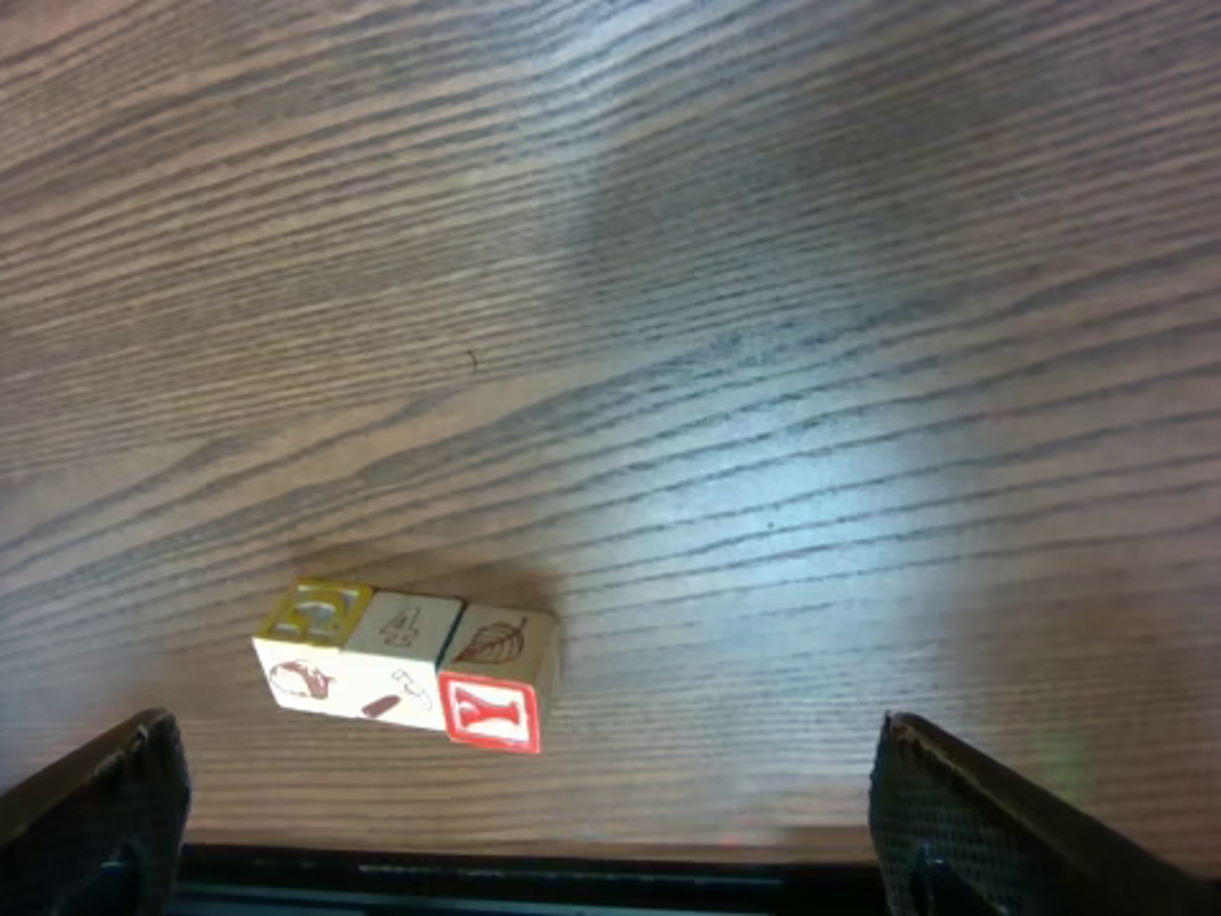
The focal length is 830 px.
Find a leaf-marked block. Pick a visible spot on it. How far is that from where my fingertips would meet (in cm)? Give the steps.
Where the fingertips would meet: at (522, 757), depth ~ 9.5 cm
Leaf-marked block: at (499, 662), depth ~ 24.2 cm
Forward = object depth - fingertip depth = 24.2 - 9.5 = 14.7 cm
Right of the fingertips ~ -0.7 cm
Down from the fingertips ~ 2.6 cm
Distance = sqrt(forward**2 + right**2 + down**2) = sqrt(14.7**2 + (-0.7)**2 + 2.6**2) = 14.9 cm
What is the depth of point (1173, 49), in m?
0.146
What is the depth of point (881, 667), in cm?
23.6
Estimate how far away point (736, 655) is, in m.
0.247
